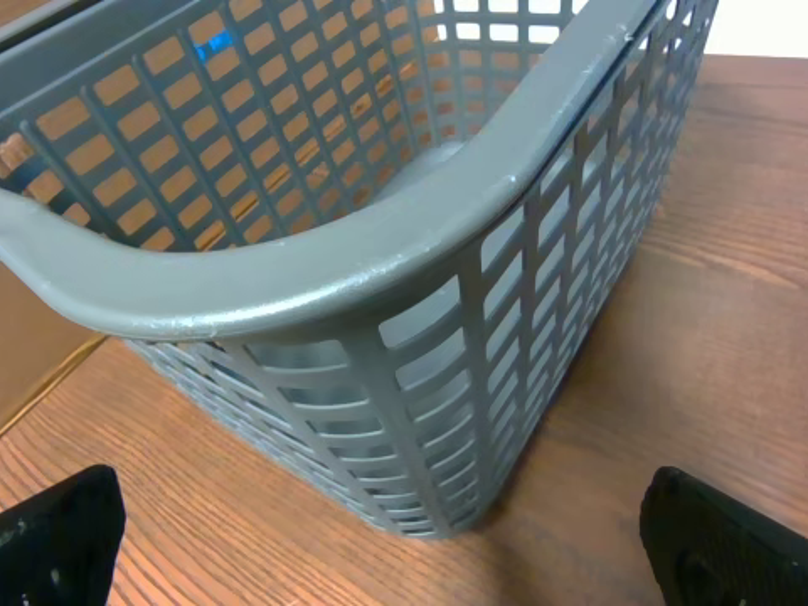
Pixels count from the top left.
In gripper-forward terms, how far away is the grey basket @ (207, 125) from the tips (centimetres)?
Roughly 32.0 centimetres.
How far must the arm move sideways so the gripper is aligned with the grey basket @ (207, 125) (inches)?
4.6 inches to the left.
